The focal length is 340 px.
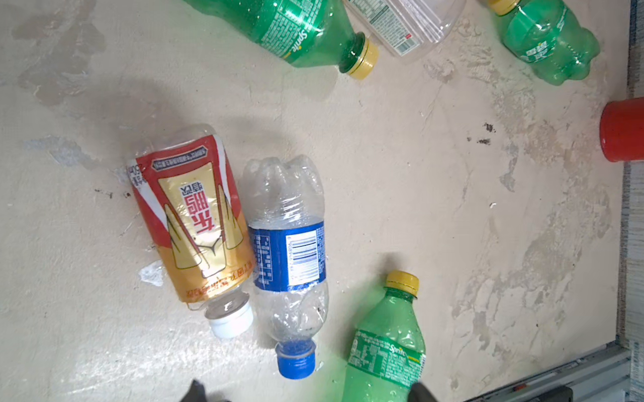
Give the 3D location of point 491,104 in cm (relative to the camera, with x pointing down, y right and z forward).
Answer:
(-11.0, 20.4, 42.0)

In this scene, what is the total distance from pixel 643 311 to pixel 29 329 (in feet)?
2.795

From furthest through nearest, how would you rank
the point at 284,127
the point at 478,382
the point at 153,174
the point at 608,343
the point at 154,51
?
the point at 608,343 > the point at 478,382 > the point at 284,127 > the point at 154,51 > the point at 153,174

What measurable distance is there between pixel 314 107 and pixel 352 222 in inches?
4.12

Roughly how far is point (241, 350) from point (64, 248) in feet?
0.477

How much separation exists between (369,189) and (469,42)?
21.2 cm

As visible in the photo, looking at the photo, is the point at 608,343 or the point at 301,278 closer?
the point at 301,278

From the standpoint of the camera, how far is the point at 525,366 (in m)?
0.470

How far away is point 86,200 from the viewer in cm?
21.7

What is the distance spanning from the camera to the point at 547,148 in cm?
48.2

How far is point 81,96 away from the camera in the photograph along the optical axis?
21.5 centimetres

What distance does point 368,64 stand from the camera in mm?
275

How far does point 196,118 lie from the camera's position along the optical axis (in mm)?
251

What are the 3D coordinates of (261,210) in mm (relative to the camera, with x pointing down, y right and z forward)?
(6, -42, 228)

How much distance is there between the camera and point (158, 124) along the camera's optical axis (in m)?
0.238

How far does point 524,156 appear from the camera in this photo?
1.495ft

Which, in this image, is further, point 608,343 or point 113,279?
point 608,343

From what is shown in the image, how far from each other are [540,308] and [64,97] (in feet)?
1.907

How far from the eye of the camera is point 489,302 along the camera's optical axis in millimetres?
428

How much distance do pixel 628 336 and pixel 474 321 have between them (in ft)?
1.407

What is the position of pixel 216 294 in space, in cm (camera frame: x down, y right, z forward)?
(5.4, -6.6, 20.6)

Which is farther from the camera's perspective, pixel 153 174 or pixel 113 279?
pixel 113 279

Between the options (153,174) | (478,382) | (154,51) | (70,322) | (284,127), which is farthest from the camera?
(478,382)
